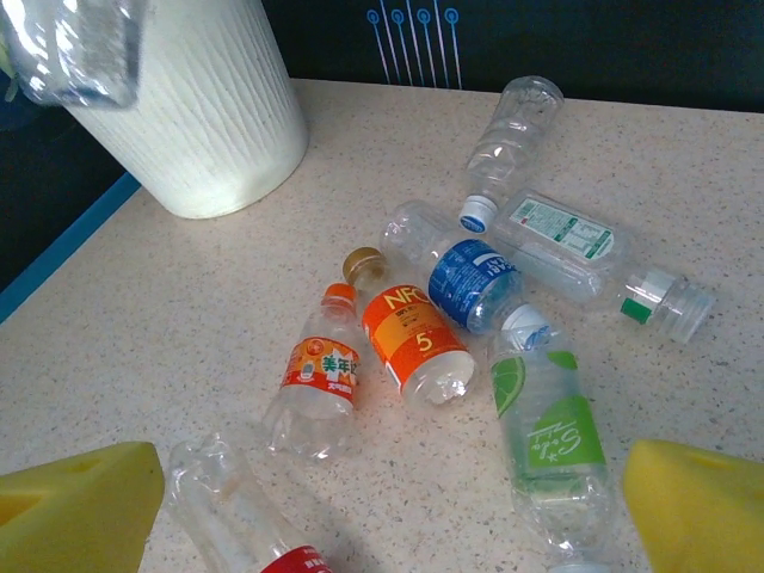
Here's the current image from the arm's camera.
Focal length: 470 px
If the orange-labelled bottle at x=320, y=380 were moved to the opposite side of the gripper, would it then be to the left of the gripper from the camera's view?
No.
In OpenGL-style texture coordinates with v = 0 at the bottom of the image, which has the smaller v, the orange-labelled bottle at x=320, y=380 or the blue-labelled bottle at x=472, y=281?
The orange-labelled bottle.
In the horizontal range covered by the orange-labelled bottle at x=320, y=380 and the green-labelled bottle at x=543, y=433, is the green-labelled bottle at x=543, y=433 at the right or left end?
Right.
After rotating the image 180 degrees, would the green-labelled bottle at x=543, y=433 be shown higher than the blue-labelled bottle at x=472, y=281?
Yes.
